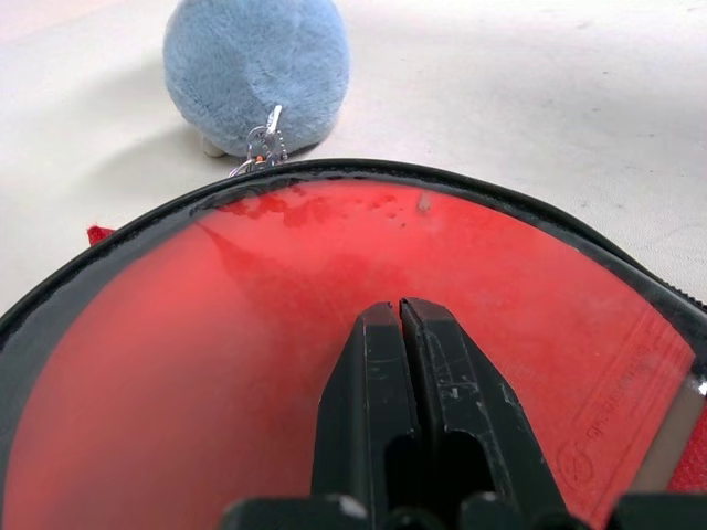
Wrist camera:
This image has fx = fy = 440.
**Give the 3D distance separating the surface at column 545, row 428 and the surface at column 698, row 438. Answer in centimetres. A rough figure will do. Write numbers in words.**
Three centimetres.

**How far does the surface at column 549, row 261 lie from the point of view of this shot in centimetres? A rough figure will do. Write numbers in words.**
Thirteen centimetres.

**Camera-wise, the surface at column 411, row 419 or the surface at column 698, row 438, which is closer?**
The surface at column 411, row 419.

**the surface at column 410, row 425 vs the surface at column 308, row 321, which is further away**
The surface at column 308, row 321.

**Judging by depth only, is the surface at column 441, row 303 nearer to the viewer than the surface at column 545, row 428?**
No.

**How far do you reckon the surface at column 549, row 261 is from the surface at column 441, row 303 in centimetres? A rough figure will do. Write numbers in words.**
Four centimetres.

